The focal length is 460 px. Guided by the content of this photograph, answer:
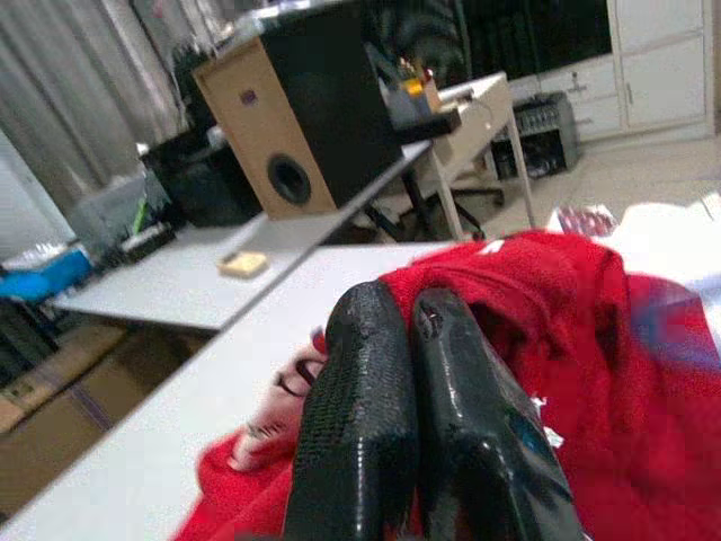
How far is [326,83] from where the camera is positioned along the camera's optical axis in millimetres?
873

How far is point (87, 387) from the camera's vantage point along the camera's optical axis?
3.418 ft

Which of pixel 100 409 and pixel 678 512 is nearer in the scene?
pixel 678 512

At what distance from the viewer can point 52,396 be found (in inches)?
41.32

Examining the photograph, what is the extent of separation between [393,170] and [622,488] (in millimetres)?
874

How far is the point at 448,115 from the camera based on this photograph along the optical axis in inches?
40.77

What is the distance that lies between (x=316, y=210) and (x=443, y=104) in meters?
0.565

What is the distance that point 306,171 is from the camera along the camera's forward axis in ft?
2.884

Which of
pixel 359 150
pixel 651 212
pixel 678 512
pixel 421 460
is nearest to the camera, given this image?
pixel 421 460

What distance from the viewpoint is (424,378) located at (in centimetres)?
6.7

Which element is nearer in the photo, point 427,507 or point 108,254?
point 427,507

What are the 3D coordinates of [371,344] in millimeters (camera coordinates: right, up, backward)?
(1, -11, -68)

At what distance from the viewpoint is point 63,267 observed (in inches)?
45.68

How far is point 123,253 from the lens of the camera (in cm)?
110.2

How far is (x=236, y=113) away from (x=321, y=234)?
325 millimetres

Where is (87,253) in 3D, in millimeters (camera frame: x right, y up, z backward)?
(-725, 49, -1199)

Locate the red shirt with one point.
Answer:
[564,327]

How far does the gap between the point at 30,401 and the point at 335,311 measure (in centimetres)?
128.4
